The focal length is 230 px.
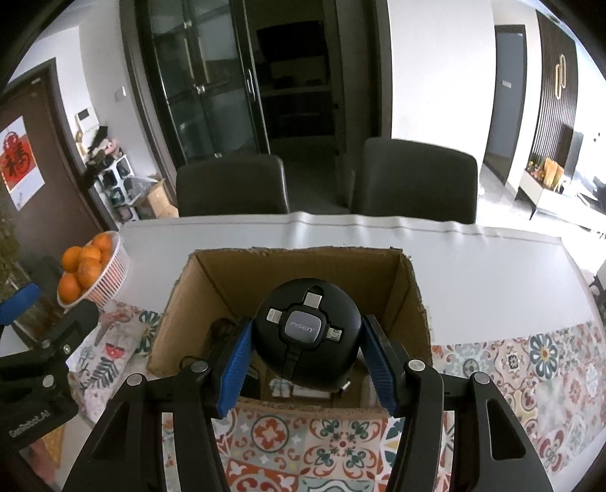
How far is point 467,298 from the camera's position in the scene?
1.072 feet

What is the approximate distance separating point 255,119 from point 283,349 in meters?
1.42

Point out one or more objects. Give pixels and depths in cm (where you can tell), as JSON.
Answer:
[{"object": "open brown cardboard box", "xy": [413, 299], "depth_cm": 18.8}, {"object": "white tabletop", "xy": [474, 273], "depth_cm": 35.9}, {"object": "round black Pisen cable hub", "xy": [308, 338]}, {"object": "bench", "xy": [492, 273], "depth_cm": 35.1}]

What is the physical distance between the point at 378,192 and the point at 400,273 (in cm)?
46.8

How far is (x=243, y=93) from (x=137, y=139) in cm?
87.4

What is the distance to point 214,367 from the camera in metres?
0.07

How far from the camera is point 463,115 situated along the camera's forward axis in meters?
0.85

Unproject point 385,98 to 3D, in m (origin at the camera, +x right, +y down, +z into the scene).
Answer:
(0.389, -0.796, 0.898)

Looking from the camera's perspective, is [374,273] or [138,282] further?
[138,282]

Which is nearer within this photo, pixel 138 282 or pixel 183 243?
pixel 138 282

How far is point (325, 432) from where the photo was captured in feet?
0.75

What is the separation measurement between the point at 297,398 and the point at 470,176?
0.69 meters

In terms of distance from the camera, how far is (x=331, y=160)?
2282 millimetres

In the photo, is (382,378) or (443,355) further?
(443,355)

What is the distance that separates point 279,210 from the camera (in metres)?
0.56

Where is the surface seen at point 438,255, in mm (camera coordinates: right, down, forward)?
(254, -10, 401)

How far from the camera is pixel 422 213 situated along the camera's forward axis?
1.991ft

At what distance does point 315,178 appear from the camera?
2.03 metres
